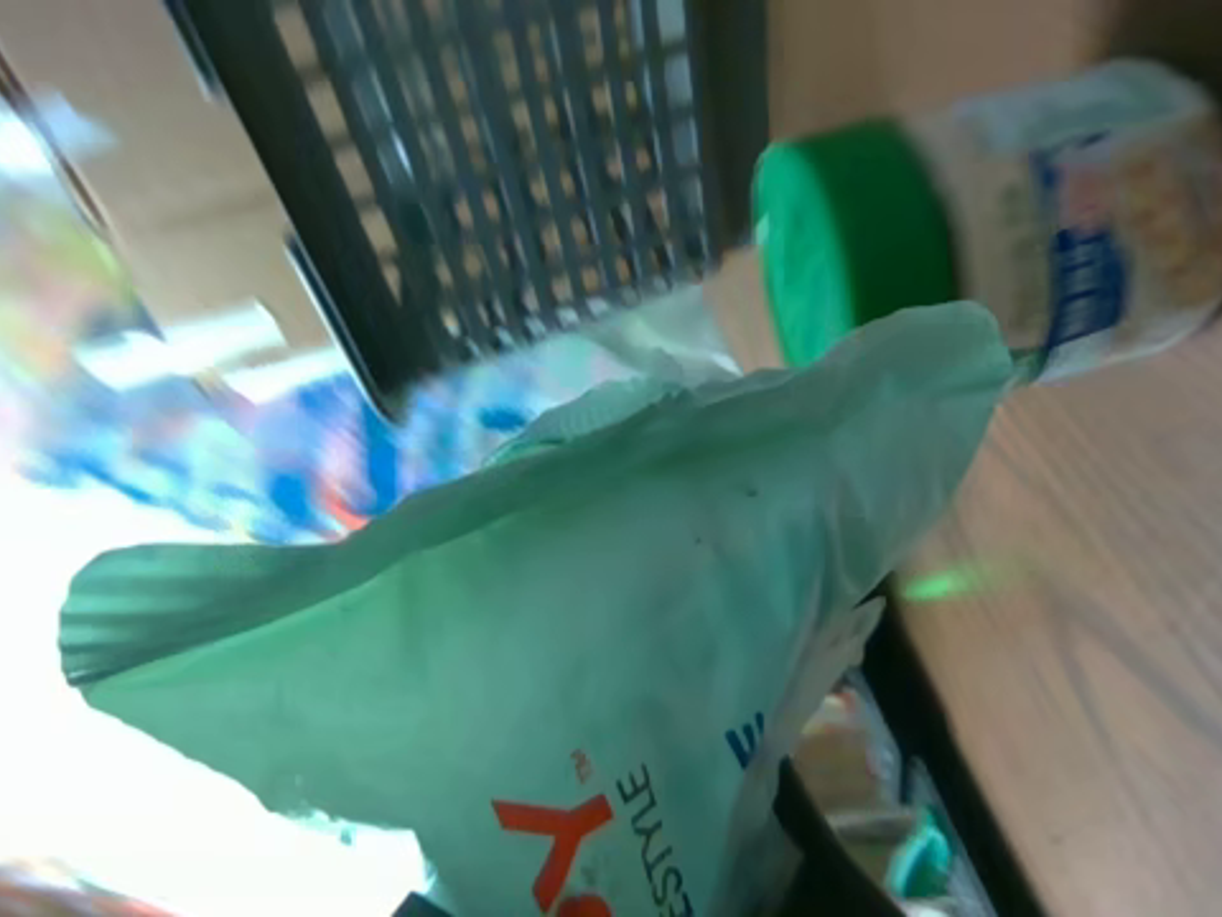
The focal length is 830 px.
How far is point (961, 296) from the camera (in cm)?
15.6
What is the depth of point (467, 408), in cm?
101.4
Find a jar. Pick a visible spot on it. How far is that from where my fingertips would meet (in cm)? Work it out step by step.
Where the fingertips would meet: pixel (612, 758), depth ≈ 9.5 cm
Jar: pixel (1042, 202), depth ≈ 15.5 cm
Forward = object depth − fingertip depth = 15.5 − 9.5 = 6.0 cm
Right of the fingertips ≈ 8.1 cm
Down from the fingertips ≈ -8.3 cm
Total distance = √(forward² + right² + down²) = √(6.0² + 8.1² + (-8.3)²) = 13.1 cm
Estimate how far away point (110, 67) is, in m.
0.72
